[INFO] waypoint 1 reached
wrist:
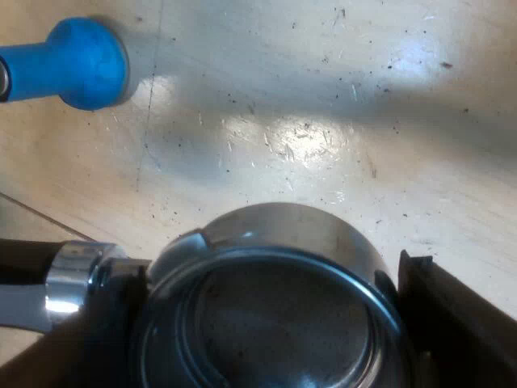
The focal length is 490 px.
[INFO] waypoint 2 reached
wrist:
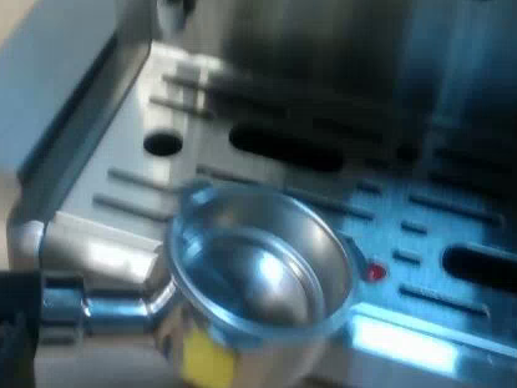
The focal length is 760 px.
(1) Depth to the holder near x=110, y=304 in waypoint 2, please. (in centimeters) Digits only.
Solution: 24.2
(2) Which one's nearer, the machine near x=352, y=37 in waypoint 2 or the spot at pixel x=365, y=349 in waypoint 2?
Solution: spot at pixel x=365, y=349 in waypoint 2
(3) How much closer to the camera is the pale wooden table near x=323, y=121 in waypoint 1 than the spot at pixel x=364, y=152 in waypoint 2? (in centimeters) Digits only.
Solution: 11.2
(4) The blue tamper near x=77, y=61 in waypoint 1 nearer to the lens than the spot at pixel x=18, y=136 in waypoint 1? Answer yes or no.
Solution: yes
